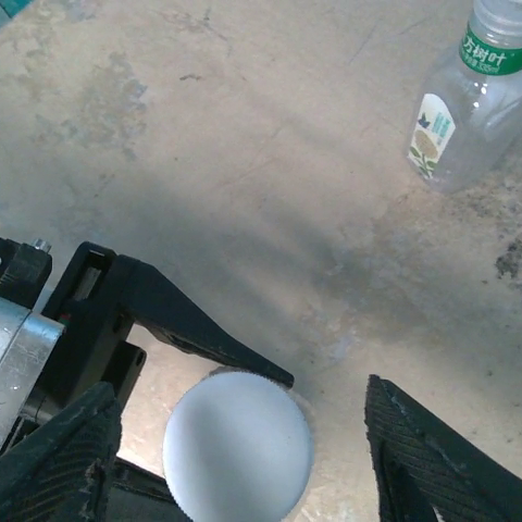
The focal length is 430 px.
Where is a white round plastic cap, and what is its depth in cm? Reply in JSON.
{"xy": [237, 440], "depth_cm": 11.2}
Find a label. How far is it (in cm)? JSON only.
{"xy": [486, 59], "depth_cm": 22.8}
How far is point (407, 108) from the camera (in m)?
0.370
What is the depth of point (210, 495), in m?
0.109
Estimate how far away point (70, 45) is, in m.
0.477
